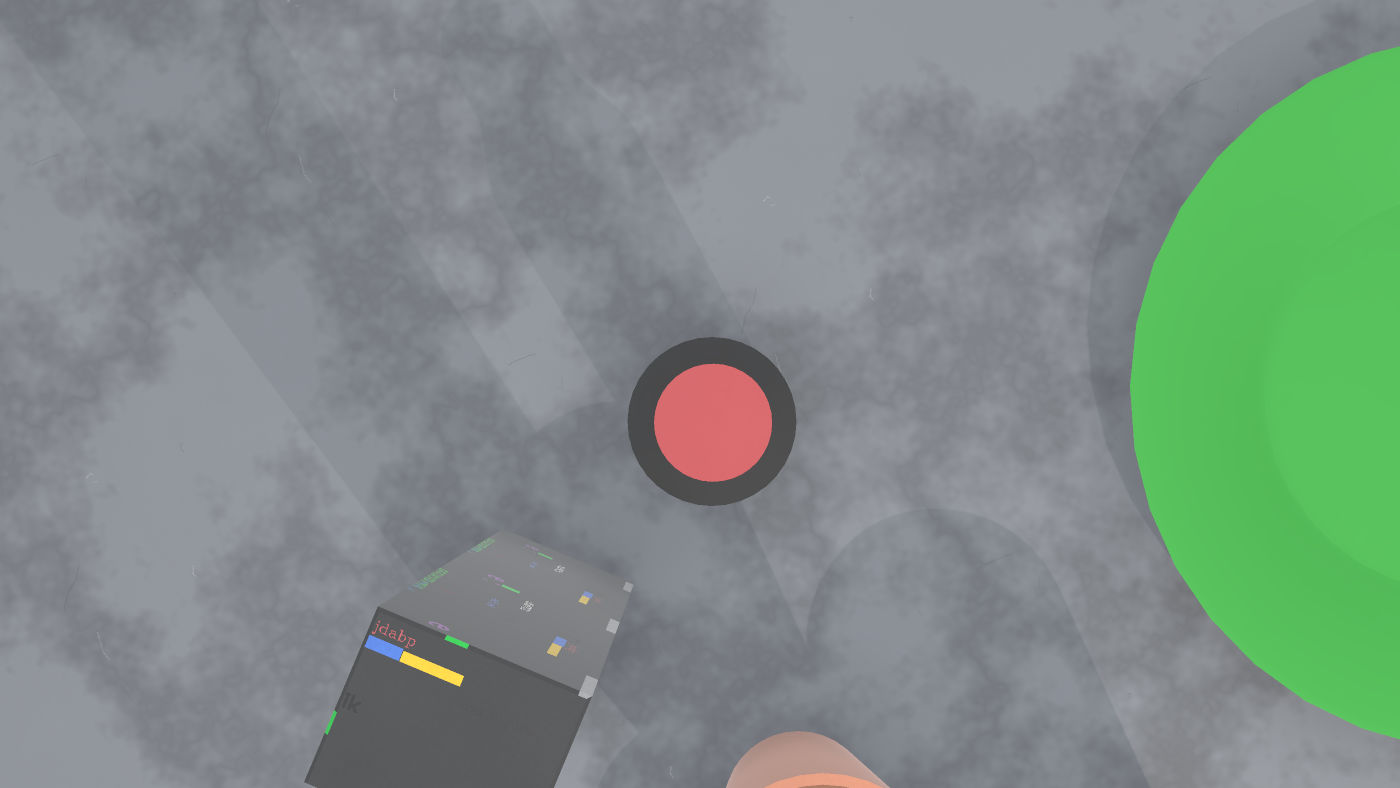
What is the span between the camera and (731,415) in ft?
1.208

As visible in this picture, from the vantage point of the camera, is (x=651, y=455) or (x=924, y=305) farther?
(x=924, y=305)

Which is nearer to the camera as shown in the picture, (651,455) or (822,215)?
(651,455)

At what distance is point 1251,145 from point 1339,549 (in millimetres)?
134

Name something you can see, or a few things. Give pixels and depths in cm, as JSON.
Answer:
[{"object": "bottle", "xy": [711, 421], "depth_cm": 36.8}]

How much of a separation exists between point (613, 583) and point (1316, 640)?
22.3 centimetres

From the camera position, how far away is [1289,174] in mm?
461

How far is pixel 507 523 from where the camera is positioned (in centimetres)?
47.4

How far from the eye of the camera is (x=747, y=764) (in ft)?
1.444

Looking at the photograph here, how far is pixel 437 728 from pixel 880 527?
218mm

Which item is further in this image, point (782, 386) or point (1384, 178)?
point (1384, 178)

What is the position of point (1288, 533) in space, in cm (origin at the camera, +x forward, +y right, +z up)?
(46.6, 18.9, -4.5)

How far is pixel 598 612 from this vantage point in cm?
38.9

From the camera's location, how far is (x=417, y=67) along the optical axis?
47.5 cm

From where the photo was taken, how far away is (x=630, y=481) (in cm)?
47.4

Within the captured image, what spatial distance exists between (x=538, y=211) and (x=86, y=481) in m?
0.172

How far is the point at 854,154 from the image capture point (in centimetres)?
47.5

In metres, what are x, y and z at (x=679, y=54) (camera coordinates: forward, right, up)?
(0.475, -0.007, 0.111)
